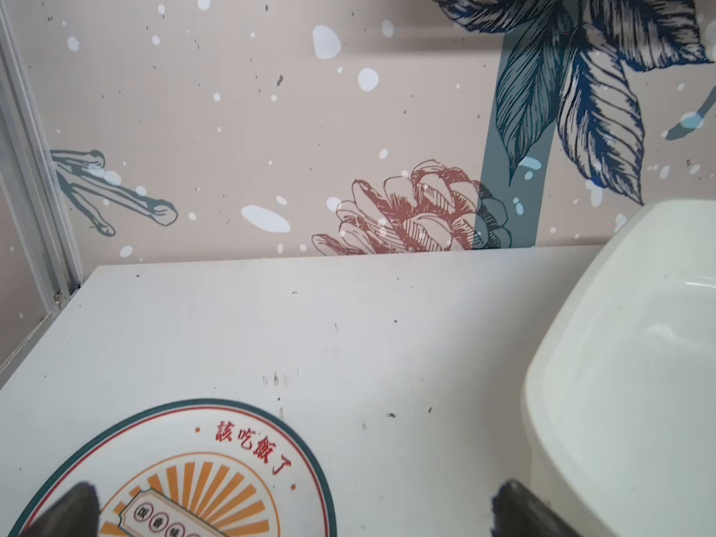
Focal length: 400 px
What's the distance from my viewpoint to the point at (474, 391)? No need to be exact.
Somewhere near 0.34 meters.

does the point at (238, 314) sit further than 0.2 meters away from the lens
Yes.

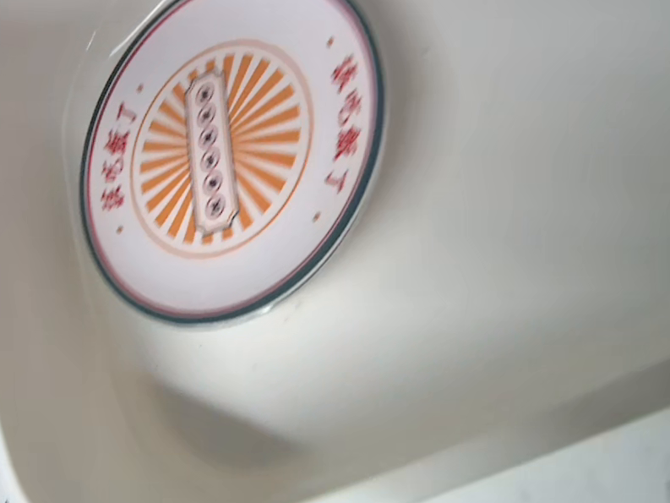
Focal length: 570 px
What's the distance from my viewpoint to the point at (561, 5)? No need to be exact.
Somewhere near 0.27 meters.

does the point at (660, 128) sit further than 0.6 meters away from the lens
No.

